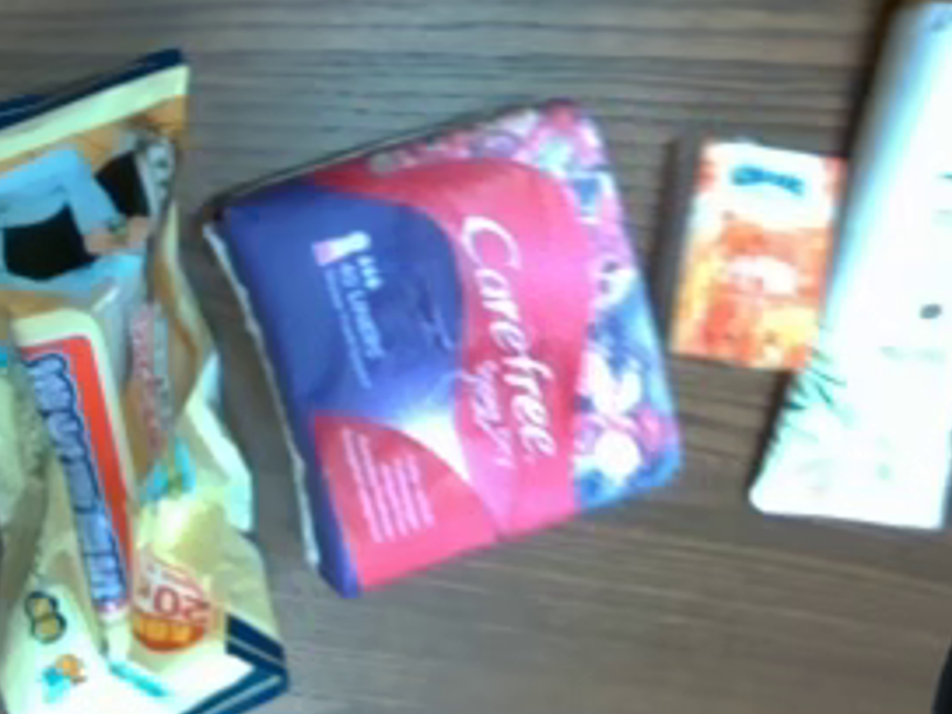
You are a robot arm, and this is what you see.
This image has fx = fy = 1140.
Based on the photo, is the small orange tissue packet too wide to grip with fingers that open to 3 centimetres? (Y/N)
Y.
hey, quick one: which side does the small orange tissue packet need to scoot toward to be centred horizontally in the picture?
Left.
